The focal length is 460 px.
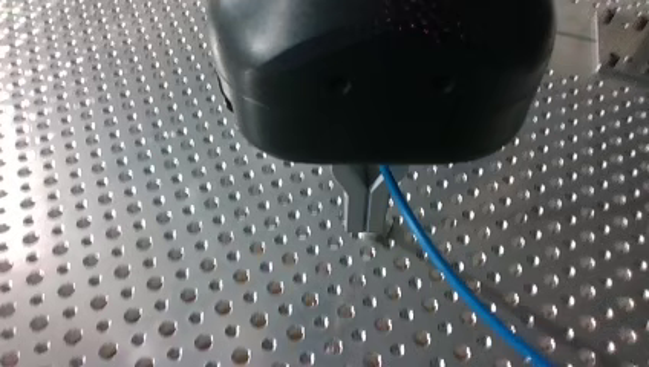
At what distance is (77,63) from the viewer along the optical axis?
0.37 meters

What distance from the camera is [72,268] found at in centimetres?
25.2

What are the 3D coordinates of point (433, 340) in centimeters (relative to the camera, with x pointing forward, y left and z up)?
(23.5, -5.3, -7.2)

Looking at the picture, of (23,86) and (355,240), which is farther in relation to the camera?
(23,86)

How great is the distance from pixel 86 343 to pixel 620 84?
1.385 ft

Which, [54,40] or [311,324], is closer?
[311,324]

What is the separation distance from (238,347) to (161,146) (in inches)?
6.09

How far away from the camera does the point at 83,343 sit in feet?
0.74

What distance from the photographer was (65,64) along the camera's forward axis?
36.8 cm

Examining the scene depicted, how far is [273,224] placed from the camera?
282 mm

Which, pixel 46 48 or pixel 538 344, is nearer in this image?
pixel 538 344

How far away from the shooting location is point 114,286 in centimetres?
24.6

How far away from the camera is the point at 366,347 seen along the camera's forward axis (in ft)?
0.76

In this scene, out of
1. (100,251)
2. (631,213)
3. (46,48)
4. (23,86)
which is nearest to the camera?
(100,251)

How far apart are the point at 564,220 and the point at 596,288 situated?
4.7 cm

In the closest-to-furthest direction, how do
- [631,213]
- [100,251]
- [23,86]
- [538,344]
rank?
[538,344], [100,251], [631,213], [23,86]

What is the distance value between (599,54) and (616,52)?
15mm

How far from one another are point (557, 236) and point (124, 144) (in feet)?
0.93

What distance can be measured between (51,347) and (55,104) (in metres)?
0.19

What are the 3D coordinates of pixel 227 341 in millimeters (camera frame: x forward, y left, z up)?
(230, 51, -71)

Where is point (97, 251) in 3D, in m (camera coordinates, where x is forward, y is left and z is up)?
(0.260, 0.129, -0.030)

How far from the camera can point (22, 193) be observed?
283 millimetres

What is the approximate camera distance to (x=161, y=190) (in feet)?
0.95
